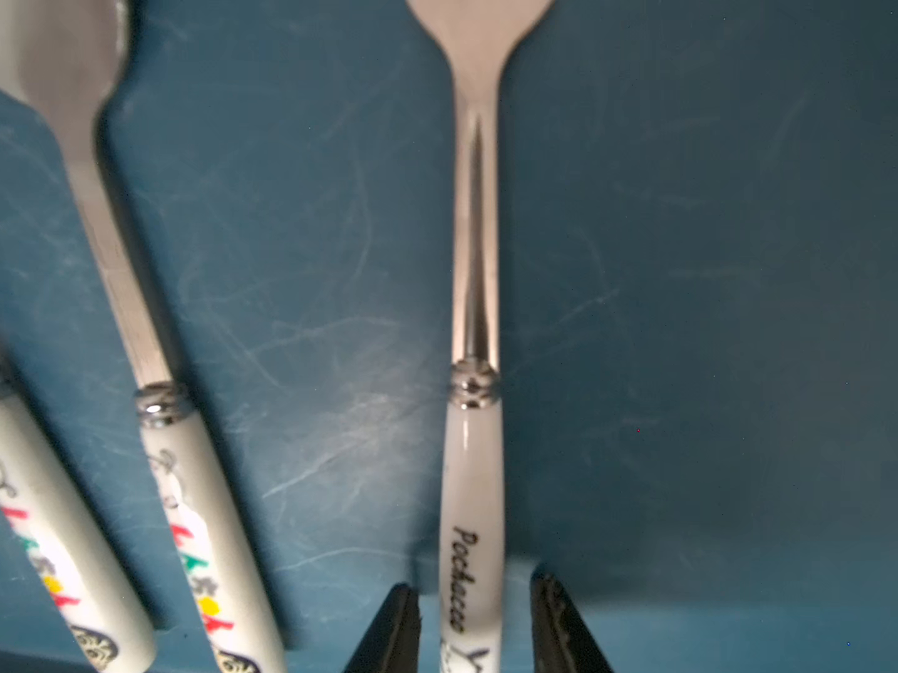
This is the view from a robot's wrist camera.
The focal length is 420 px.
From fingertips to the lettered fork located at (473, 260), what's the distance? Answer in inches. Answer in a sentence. Distance is 2.9 inches.
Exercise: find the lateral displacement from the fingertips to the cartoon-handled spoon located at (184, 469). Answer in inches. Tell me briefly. Just about 2.4 inches left.
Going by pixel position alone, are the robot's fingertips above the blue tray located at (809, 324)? No.
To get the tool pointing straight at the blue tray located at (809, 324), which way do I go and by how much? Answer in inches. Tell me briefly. Approximately 2.0 inches right and 2.5 inches up.
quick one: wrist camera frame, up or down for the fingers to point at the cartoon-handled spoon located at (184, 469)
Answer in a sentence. The answer is up.
